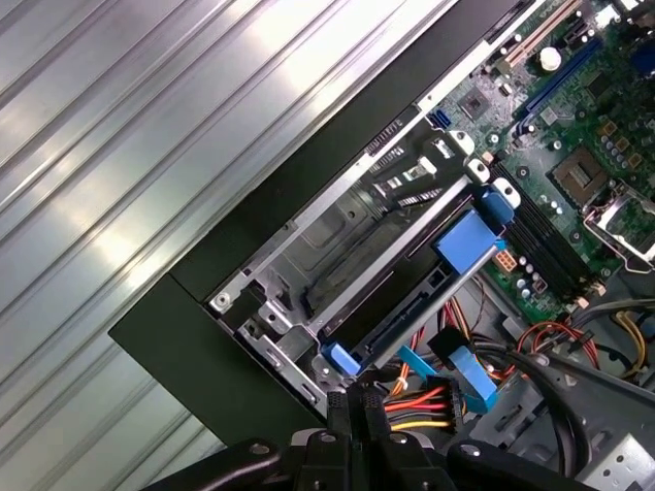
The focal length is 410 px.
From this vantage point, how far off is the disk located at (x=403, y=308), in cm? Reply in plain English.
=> From the lens, the disk located at (x=403, y=308) is about 20.2 centimetres away.
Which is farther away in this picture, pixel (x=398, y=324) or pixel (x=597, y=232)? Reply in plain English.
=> Between pixel (x=597, y=232) and pixel (x=398, y=324), the one that lies farther from the camera is pixel (x=597, y=232).
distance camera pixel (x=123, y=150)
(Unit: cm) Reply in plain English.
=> The distance from the camera to pixel (x=123, y=150) comes out to 33.3 centimetres.
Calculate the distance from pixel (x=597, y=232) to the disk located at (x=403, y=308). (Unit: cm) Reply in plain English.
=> Between pixel (x=597, y=232) and the disk located at (x=403, y=308), the distance is 26.2 centimetres.
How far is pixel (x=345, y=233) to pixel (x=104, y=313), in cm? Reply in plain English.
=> The segment joining pixel (x=345, y=233) and pixel (x=104, y=313) has a length of 21.1 centimetres.
